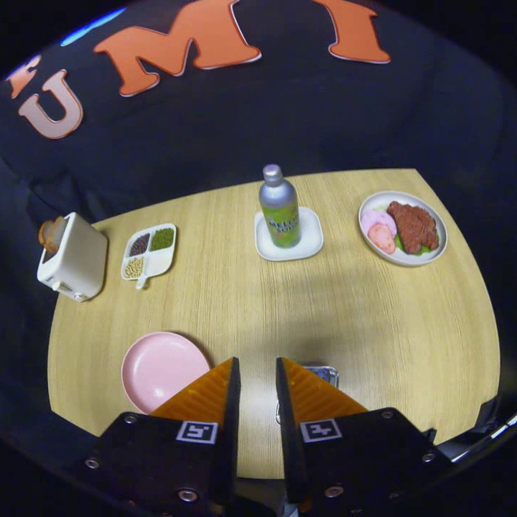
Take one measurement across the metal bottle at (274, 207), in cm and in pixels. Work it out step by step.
Real size ≈ 5.8 cm
Edge pixels: (261, 210), (297, 203)
Size in pixels = √((297 - 261)² + (210 - 203)²) = 37 px
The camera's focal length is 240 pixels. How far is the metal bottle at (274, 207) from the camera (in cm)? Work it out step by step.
Distance = focal length × real size / size in pixels = 240 × 5.8 / 37 = 37.6 cm
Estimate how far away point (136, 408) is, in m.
0.344
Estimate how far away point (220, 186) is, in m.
0.724
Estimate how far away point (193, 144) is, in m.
0.556
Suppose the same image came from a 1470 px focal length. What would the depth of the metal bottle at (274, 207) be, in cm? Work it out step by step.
Distance = focal length × real size / size in pixels = 1470 × 5.8 / 37 = 230.4 cm
